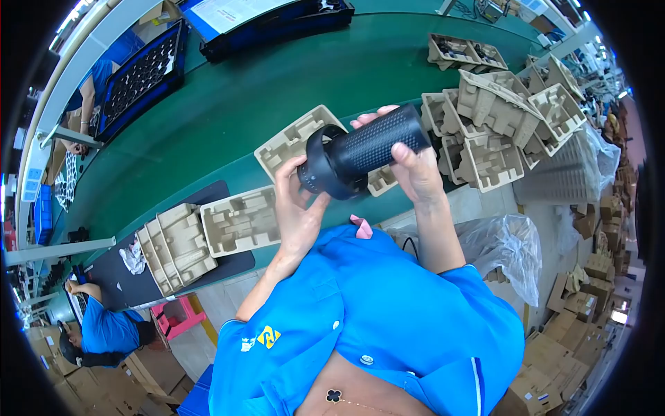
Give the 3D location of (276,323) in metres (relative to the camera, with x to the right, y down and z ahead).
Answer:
(-0.057, 0.124, 0.209)

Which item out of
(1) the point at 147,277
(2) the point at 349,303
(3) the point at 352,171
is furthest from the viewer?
(1) the point at 147,277

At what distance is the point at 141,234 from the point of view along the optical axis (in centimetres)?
45.7

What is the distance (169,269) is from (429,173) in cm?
66.2

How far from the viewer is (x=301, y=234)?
0.938ft

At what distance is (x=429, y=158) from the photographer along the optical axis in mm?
232

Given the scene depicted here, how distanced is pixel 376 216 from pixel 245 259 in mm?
425

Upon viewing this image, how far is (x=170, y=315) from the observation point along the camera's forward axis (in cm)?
134.7

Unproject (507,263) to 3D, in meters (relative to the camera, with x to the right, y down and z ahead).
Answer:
(0.557, 0.160, 0.467)

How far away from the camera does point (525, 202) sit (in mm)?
1226

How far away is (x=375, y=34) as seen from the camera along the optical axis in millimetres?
649

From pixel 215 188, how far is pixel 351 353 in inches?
24.54

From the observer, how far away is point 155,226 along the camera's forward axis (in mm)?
466

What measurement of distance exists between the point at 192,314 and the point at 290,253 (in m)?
1.491

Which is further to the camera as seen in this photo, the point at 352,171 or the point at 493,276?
the point at 493,276

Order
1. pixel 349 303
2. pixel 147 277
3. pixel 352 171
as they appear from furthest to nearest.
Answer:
pixel 147 277 > pixel 352 171 > pixel 349 303

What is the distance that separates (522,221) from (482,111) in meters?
0.454

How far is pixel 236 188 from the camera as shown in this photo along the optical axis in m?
0.618

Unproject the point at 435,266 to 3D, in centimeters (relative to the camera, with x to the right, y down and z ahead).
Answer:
(17.3, 8.8, 30.6)

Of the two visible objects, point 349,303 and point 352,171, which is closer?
point 349,303

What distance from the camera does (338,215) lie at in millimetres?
625

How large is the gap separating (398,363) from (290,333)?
0.113 m
